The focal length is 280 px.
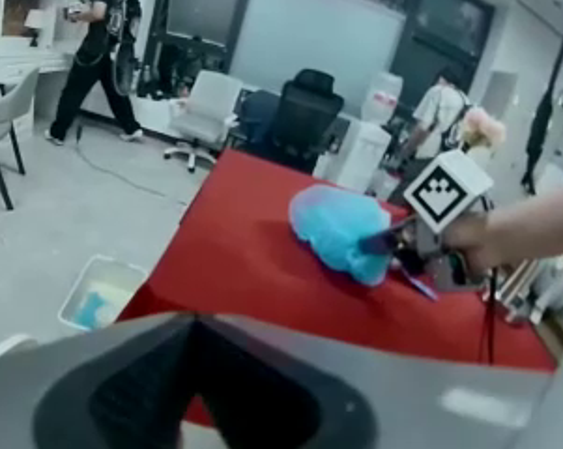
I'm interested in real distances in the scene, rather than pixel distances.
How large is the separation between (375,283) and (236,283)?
231 millimetres

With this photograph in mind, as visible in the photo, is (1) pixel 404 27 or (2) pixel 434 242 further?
(1) pixel 404 27

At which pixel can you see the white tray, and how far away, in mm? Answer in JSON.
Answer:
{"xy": [98, 292], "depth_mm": 1018}

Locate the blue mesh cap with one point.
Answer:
(343, 232)

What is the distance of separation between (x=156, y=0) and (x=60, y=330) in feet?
10.189

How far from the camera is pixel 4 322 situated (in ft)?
2.359

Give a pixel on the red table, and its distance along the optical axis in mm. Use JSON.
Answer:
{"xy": [251, 251], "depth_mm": 445}

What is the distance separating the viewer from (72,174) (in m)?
1.595

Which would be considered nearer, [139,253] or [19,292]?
[19,292]

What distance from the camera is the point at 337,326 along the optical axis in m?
0.388

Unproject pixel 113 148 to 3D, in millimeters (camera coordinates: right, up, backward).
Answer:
(-1476, 660, -2149)

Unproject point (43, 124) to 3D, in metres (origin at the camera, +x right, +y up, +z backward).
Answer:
(-2.233, 0.924, -1.957)

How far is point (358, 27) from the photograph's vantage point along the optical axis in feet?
8.606

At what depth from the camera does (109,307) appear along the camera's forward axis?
0.990 m

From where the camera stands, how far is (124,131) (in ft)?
7.810

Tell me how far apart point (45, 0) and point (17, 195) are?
2.143m

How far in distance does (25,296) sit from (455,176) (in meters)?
1.366

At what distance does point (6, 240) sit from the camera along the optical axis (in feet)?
3.140

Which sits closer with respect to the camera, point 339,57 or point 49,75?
point 49,75

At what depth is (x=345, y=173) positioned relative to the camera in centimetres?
276.1
